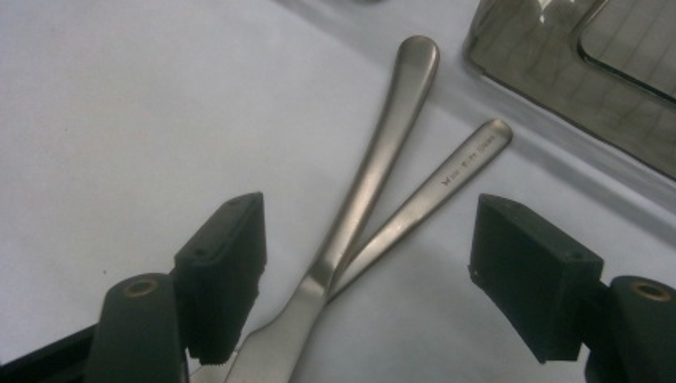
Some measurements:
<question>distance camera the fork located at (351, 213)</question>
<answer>13.4 cm.</answer>
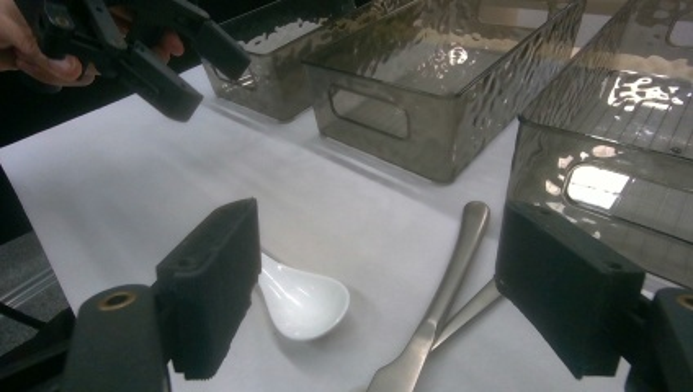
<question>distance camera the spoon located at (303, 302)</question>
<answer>22.0 cm.</answer>
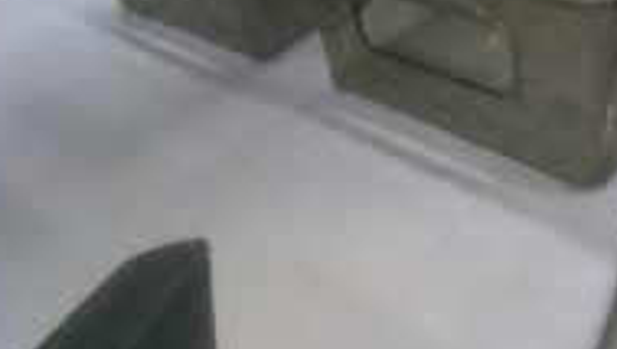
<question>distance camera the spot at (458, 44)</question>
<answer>28.9 cm.</answer>
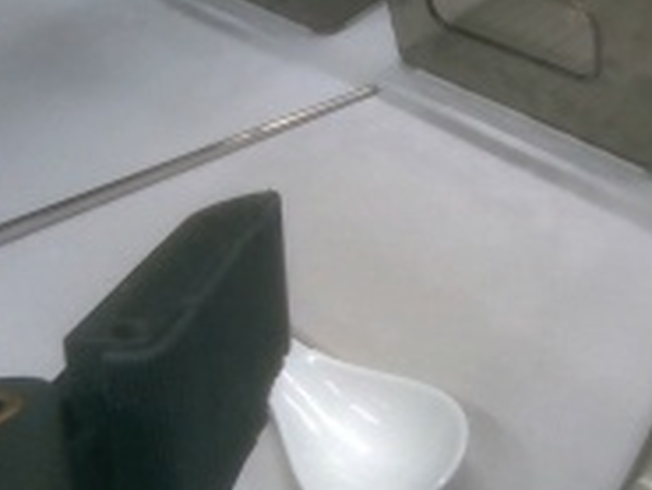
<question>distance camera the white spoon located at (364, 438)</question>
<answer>22.0 cm.</answer>
